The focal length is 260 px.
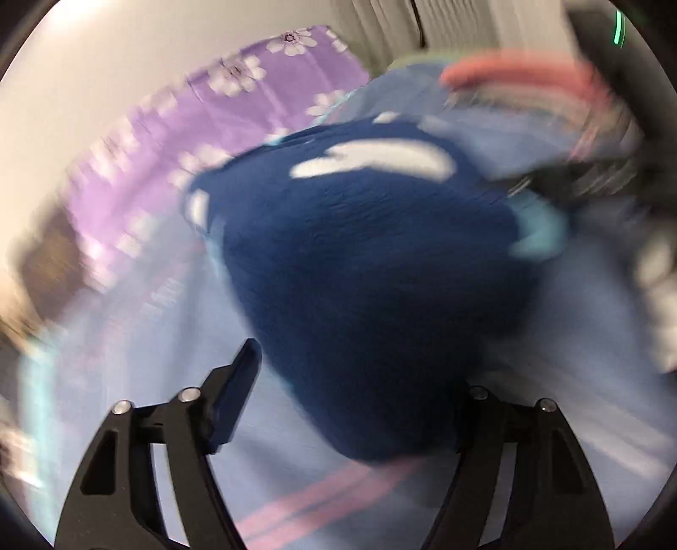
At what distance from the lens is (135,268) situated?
456 mm

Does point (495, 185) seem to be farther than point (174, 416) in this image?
Yes

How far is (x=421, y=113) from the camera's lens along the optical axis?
49.9cm

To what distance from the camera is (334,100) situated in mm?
931

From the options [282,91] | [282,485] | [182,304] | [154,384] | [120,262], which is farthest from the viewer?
[282,91]

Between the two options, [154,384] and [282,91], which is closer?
[154,384]

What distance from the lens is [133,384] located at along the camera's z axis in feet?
0.628

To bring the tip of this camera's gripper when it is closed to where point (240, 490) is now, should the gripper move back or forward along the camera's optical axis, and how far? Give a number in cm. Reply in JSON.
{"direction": "back", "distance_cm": 2.7}

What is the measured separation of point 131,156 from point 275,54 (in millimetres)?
741

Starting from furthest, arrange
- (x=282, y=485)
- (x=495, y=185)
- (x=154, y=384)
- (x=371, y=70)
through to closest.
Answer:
(x=371, y=70) > (x=154, y=384) > (x=495, y=185) > (x=282, y=485)

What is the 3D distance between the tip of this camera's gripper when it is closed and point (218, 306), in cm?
14.2

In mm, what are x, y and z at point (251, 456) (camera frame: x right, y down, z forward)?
(-49, 106, 119)

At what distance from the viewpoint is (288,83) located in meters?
0.860

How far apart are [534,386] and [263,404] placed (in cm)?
15.6

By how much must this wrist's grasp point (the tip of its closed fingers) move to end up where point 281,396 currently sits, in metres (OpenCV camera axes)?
(-0.033, 0.039, 0.014)

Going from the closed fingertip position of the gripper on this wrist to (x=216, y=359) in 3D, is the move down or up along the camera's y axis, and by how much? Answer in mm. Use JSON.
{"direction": "down", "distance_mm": 30}

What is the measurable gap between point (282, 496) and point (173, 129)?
3.622ft

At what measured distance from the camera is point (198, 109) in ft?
2.489

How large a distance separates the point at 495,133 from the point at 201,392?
377mm

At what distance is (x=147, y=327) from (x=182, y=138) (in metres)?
0.852

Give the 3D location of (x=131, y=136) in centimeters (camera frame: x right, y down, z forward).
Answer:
(-80.5, -54.7, 67.7)

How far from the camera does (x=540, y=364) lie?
0.338 feet

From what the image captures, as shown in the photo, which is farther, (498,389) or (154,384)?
(154,384)

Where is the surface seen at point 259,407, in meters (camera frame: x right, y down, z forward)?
(-0.048, 0.082, 0.142)

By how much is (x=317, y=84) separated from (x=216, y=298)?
3.524 ft

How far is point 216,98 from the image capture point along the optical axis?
775mm

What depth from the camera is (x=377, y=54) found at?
3.413 feet
